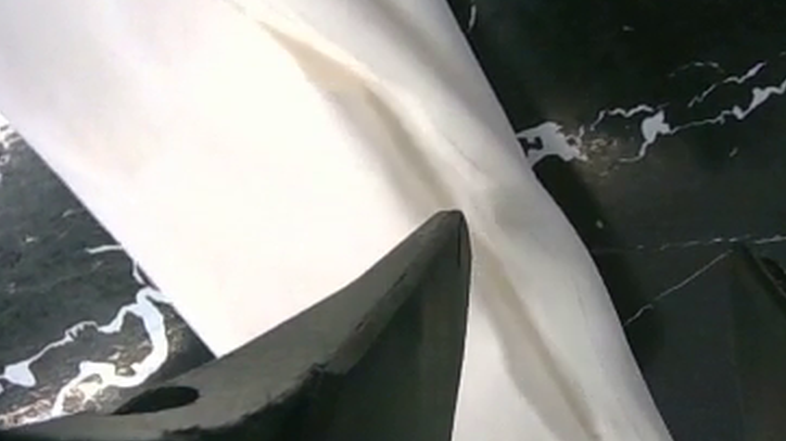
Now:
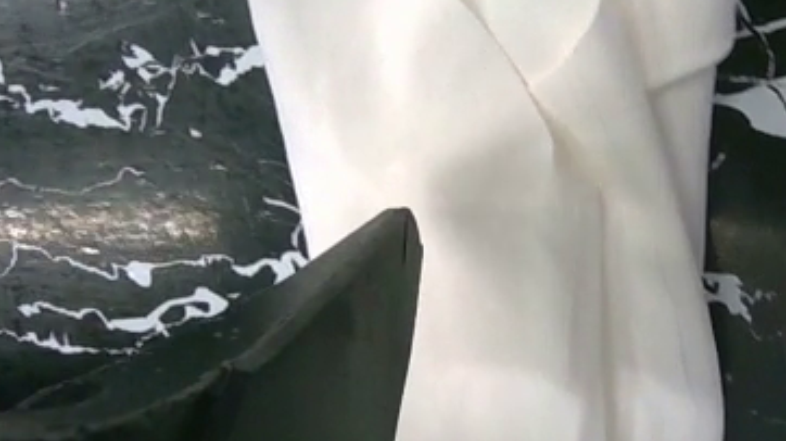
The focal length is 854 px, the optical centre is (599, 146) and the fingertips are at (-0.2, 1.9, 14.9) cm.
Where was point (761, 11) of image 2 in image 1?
out of view
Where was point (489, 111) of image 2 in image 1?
[232, 51]
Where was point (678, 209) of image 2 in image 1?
[443, 79]
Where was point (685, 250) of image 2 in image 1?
[472, 119]
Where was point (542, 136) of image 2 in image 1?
[285, 56]
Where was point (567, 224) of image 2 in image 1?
[359, 135]
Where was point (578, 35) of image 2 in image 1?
out of view
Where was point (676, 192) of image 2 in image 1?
[432, 62]
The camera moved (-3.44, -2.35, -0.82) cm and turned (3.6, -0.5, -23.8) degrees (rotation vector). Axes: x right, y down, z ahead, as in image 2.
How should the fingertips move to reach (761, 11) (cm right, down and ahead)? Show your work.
Same point in image 1: out of view, so can't triangulate
Depth by eye ≈ 15.0 cm
Right of the camera = (x - centre x) · depth / focal length = (761 - 599) · 15.0 / 854 = 2.8 cm
Down from the camera = (y - centre y) · depth / focal length = (11 - 146) · 15.0 / 854 = -2.4 cm
Offset = (right, down, depth) - fingertips = (2.8, -2.4, 15.0) - (-0.2, 1.9, 14.9) = (3.0, -4.3, 0.1) cm
Between the fingers? no
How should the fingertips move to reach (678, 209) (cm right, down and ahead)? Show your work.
Same point in image 1: (443, 79)
Lens distortion: small
Corrected for the turn = (443, 79) rotated by (-3.6, 0.5, 23.8) degrees = (480, 76)
Disparity in x = 480 - 678 = -198 px
Pixels from centre = 480 - 599 = -119 px
Depth = (focal length · move right - pixels from centre · move ahead) / disparity = (854 · (-3.44) - (-119) · (-0.82)) / (-198) = (-2937.76 - 97.58) / (-198) = -3035.34 / (-198) = 15.3 cm
Right of the camera = (x - centre x) · depth / focal length = (678 - 599) · 15.3 / 854 = 1.4 cm
Down from the camera = (y - centre y) · depth / focal length = (209 - 146) · 15.3 / 854 = 1.1 cm
Offset = (right, down, depth) - fingertips = (1.4, 1.1, 15.3) - (-0.2, 1.9, 14.9) = (1.6, -0.8, 0.4) cm
Between the fingers? maybe
